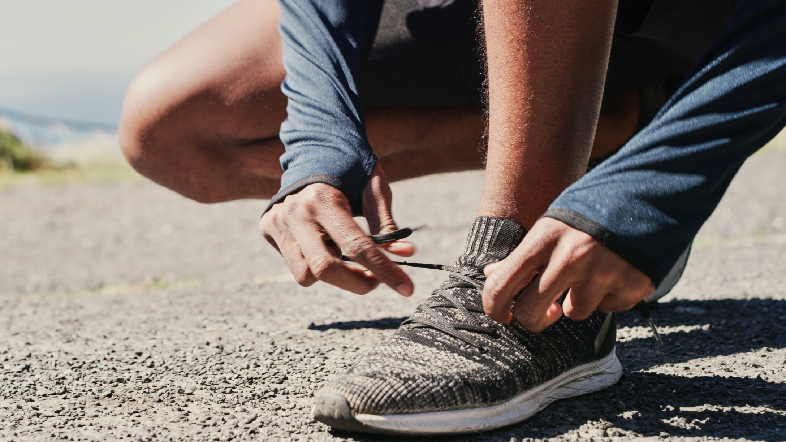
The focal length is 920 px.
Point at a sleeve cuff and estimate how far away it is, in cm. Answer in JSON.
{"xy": [609, 241], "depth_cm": 70.8}
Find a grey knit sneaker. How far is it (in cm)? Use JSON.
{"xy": [468, 359], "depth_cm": 82.6}
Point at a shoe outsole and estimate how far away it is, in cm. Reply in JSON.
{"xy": [470, 418], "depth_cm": 80.6}
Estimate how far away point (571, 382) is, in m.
0.89
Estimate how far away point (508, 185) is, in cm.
83.0
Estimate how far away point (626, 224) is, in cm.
70.9
